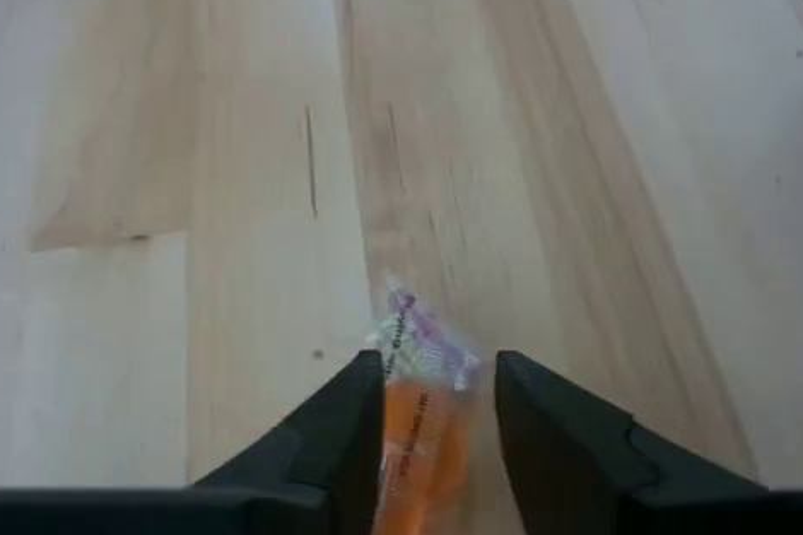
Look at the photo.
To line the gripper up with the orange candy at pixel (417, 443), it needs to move 4 mm to the left.
